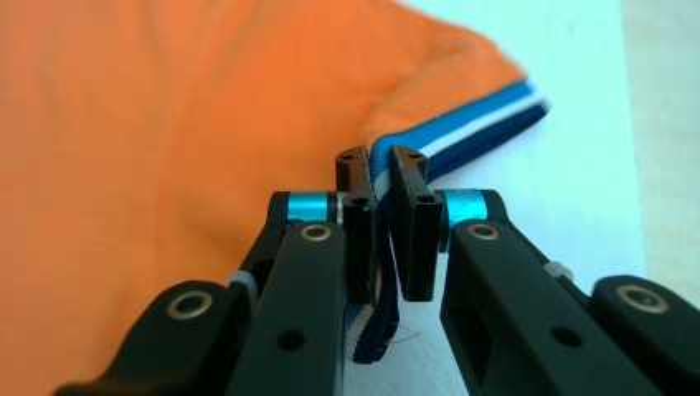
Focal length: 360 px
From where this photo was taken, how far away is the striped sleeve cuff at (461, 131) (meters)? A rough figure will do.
0.12 m

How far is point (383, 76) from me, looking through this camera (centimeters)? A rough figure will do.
15 cm

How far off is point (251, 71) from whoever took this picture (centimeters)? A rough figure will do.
15 cm

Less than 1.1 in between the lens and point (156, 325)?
No

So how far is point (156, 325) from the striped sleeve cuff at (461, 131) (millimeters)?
104 mm

